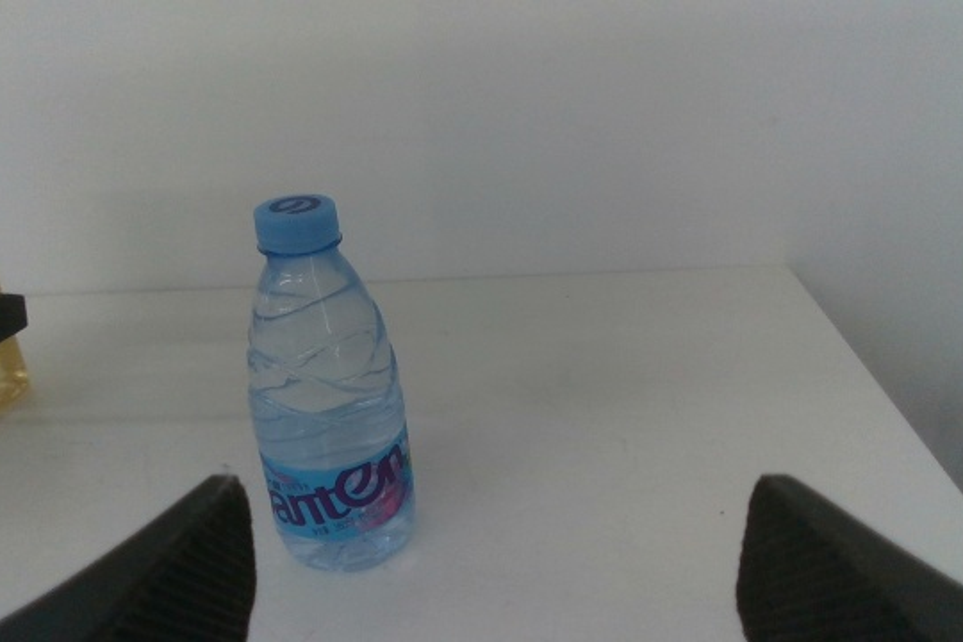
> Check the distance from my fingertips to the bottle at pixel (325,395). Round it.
Approx. 21cm.
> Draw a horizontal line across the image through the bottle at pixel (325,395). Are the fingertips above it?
No.
